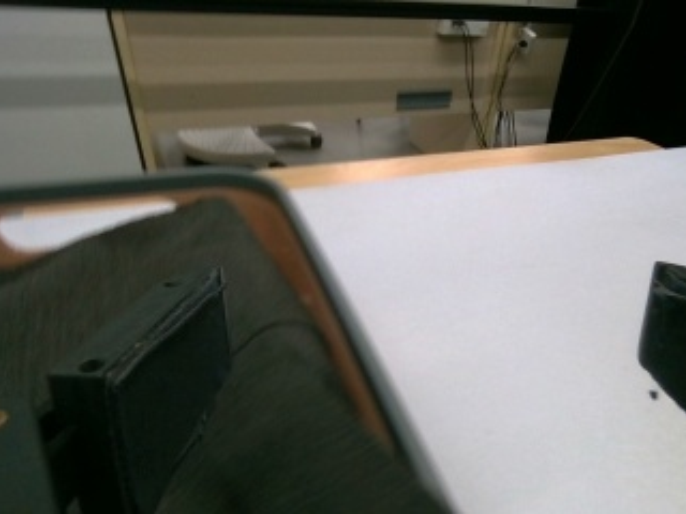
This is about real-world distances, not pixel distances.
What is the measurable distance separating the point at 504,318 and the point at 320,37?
1285 mm

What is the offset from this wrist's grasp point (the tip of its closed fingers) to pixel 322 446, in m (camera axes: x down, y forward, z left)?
(0.036, -0.004, 0.024)

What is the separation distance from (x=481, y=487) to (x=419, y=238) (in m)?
0.213

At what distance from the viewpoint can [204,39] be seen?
1289 millimetres

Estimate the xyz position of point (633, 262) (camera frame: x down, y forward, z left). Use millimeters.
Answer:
(4, 357, -236)

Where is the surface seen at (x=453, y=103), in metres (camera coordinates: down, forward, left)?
(-0.542, 1.615, -0.392)

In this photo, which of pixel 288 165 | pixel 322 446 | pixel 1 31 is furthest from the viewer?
pixel 288 165

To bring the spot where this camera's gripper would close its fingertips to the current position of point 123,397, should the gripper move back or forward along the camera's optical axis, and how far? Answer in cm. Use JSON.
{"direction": "back", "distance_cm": 5.1}

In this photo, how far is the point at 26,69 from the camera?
3.852 ft

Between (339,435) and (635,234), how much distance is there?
395 millimetres

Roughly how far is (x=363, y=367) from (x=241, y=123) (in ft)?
4.625

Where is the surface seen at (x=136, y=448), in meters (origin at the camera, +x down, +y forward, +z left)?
(0.026, 0.064, 0.027)

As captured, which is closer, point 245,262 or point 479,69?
point 245,262

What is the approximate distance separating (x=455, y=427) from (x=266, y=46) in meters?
1.337

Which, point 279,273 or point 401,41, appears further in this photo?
point 401,41

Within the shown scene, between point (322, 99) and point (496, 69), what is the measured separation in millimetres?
621

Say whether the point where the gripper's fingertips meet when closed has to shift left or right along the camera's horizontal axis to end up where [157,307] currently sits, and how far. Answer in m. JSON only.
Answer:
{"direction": "left", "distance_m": 0.049}

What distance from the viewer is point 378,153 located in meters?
2.141

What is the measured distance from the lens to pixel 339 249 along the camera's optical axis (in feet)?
1.195

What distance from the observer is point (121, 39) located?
4.029 ft

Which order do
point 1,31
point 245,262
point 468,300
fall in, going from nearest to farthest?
1. point 245,262
2. point 468,300
3. point 1,31

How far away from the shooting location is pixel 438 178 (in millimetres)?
482

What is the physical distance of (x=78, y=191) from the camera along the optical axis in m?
0.248

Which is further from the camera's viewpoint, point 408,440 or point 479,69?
point 479,69

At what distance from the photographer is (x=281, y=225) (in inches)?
9.44

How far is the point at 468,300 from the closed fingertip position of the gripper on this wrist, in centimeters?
21.5

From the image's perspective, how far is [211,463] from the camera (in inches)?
4.59
